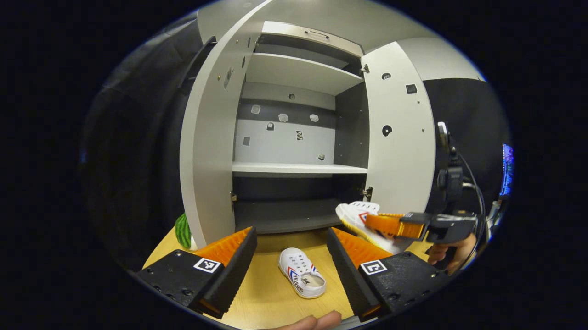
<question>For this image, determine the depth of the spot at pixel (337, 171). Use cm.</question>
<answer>About 43.8 cm.</answer>
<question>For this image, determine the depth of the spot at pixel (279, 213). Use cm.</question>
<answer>About 46.7 cm.</answer>
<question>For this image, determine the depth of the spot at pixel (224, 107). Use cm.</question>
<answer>About 20.4 cm.</answer>
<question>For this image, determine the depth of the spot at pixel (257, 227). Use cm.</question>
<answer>About 36.1 cm.</answer>
